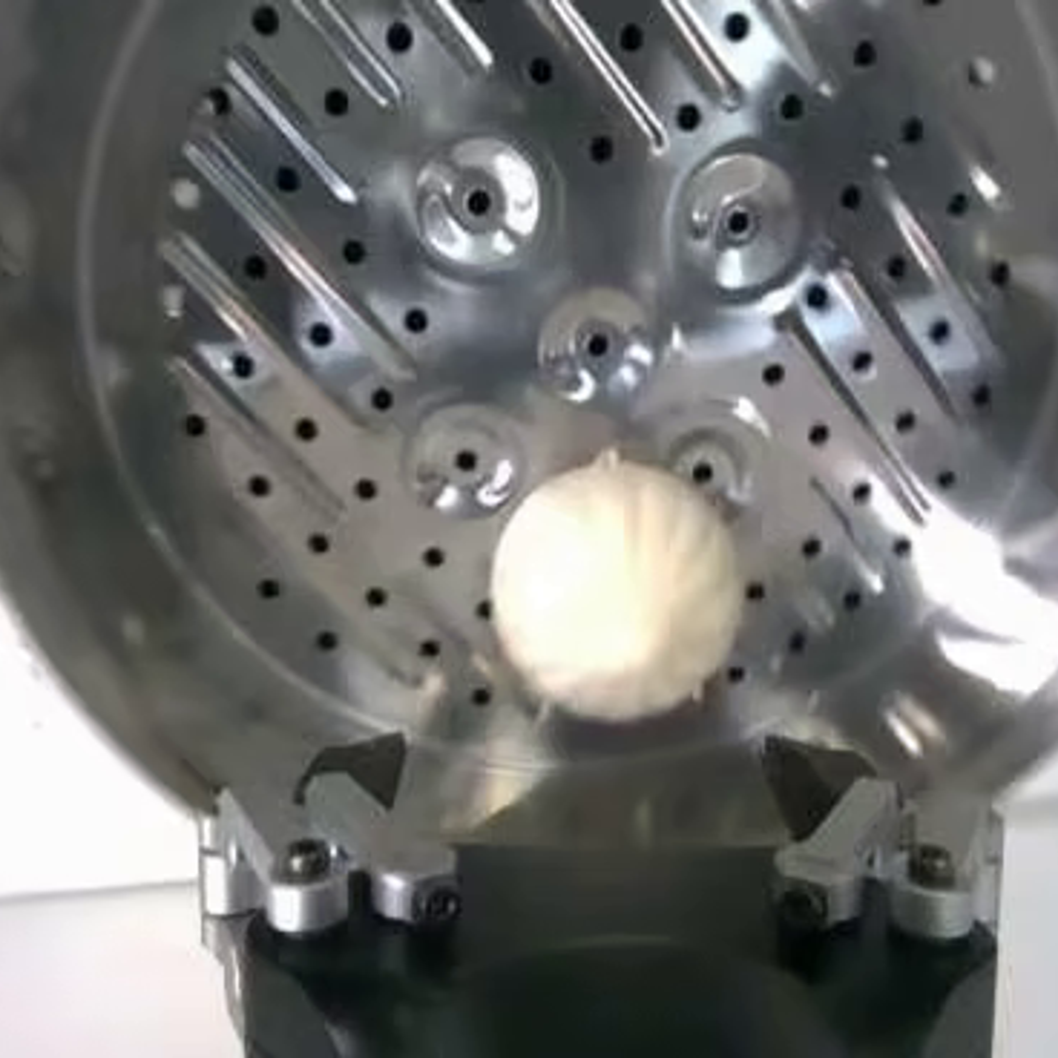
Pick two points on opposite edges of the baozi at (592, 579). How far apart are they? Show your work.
Physical size ≈ 7.8 cm
Edges: (501, 533), (732, 649)
Size in pixels = √((732 − 501)² + (649 − 533)²) = 258 px
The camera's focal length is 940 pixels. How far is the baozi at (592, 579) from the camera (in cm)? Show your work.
Distance = focal length × physical size ÷ size in pixels = 940 × 7.8 ÷ 258 = 28.4 cm
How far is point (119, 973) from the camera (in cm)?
46.2
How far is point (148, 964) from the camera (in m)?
0.464
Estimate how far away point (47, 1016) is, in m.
0.442
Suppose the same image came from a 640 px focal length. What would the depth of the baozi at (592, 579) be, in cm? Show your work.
Distance = focal length × physical size ÷ size in pixels = 640 × 7.8 ÷ 258 = 19.3 cm
